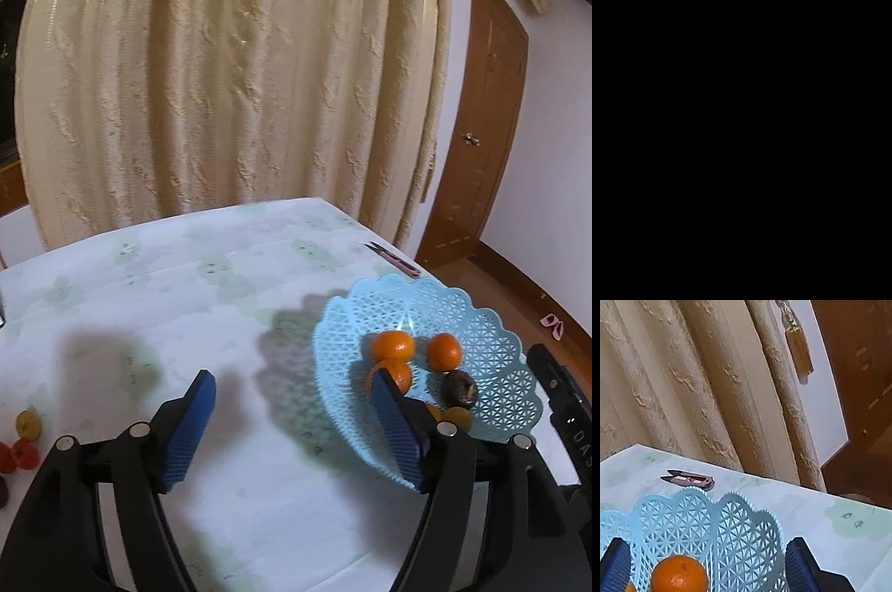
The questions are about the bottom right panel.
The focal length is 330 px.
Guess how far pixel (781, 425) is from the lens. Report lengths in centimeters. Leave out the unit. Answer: 99.5
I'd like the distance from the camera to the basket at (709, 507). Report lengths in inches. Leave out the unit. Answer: 9.2
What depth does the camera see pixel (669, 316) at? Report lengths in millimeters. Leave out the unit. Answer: 766
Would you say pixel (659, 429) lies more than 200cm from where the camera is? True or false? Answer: False
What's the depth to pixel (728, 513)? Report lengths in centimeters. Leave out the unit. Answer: 22.3
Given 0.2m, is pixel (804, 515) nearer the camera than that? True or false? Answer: False
